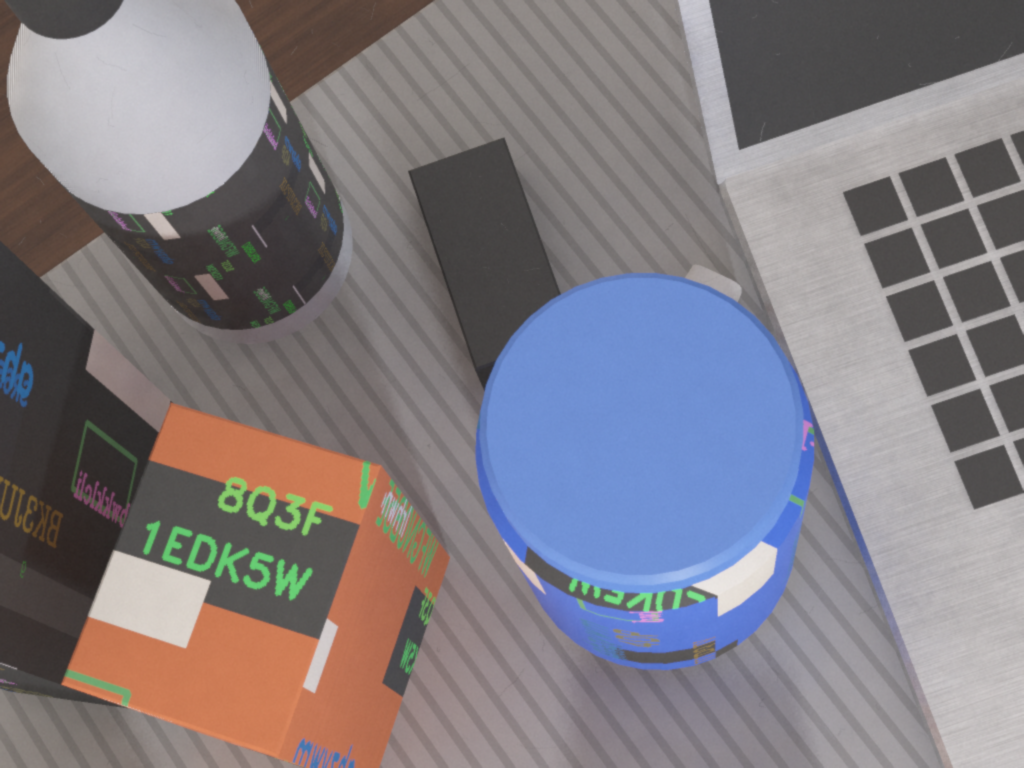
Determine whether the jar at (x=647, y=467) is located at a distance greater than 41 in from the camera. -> no
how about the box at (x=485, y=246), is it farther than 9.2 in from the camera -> yes
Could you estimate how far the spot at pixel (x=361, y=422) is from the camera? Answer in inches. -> 22.8 in
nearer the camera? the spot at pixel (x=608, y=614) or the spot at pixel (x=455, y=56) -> the spot at pixel (x=608, y=614)
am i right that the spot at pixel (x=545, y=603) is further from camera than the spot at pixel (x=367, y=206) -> no
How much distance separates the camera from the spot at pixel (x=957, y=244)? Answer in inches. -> 22.0 in
